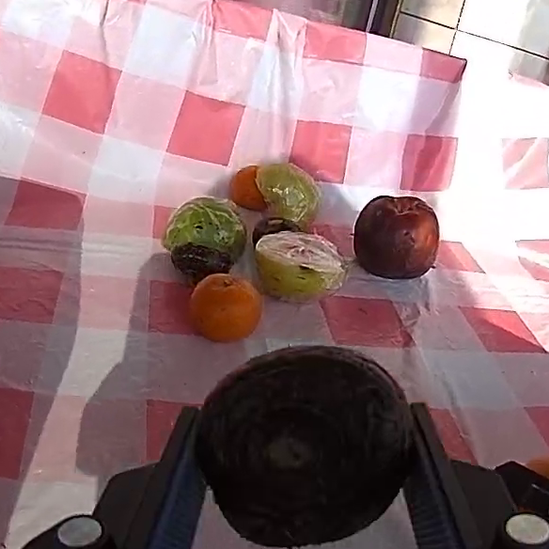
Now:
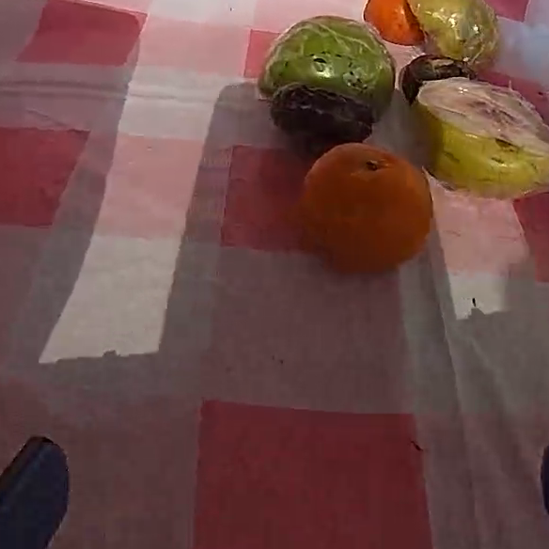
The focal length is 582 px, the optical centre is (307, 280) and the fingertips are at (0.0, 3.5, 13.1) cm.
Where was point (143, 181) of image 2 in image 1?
[100, 300]
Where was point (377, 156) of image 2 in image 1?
[229, 279]
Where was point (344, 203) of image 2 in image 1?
[212, 306]
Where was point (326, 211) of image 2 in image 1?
[203, 311]
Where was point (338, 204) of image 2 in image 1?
[210, 307]
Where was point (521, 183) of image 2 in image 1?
[317, 290]
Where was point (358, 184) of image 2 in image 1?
[219, 295]
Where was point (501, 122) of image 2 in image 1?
[306, 256]
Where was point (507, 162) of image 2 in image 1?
[307, 278]
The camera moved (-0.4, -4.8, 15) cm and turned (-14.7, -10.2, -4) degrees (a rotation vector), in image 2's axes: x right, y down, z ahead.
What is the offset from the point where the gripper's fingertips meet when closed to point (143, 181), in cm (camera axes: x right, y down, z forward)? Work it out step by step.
Same point in image 1: (100, 300)
Lens distortion: too large to triangulate
Estimated depth ≈ 19.6 cm
Right of the camera ≈ -5.7 cm
Down from the camera ≈ -3.5 cm
Offset = (right, down, depth) - fingertips = (-5.7, -3.5, 19.6) - (0.0, 3.5, 13.1) = (-5.7, -7.0, 6.5) cm
Between the fingers? no
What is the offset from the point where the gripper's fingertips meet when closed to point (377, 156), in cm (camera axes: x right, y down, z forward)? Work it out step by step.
Same point in image 1: (229, 279)
Lens distortion: small
With the camera's turn undone = (229, 279) rotated by (14.7, 10.2, 4) degrees = (338, 125)
Disparity in x = 338 - 377 = -39 px
Pixels from centre = 338 - 307 = 31 px
Depth = (focal length × move right - pixels from centre × move ahead) / disparity = (582 × (-0.4) - 31 × 15) / (-39) = (-232.8 - 465) / (-39) = -697.8 / (-39) = 17.9 cm
Right of the camera = (x - centre x) × depth / focal length = (377 - 307) × 17.9 / 582 = 2.2 cm
Down from the camera = (y - centre y) × depth / focal length = (156 - 280) × 17.9 / 582 = -3.8 cm
Offset = (right, down, depth) - fingertips = (2.2, -3.8, 17.9) - (0.0, 3.5, 13.1) = (2.2, -7.3, 4.8) cm
Between the fingers? no
